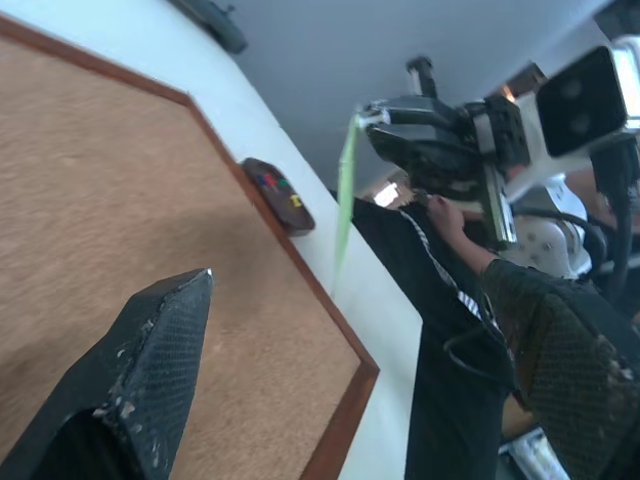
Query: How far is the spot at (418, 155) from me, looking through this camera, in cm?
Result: 20.5 centimeters.
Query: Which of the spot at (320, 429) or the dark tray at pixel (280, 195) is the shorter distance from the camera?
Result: The spot at (320, 429).
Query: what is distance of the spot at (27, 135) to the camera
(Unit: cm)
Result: 17.6 centimeters.
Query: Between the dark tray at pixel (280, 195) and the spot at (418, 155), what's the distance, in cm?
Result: 22.0 centimeters.
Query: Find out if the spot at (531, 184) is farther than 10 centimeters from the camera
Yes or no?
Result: Yes.
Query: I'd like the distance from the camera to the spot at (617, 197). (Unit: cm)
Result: 19.9 centimeters.
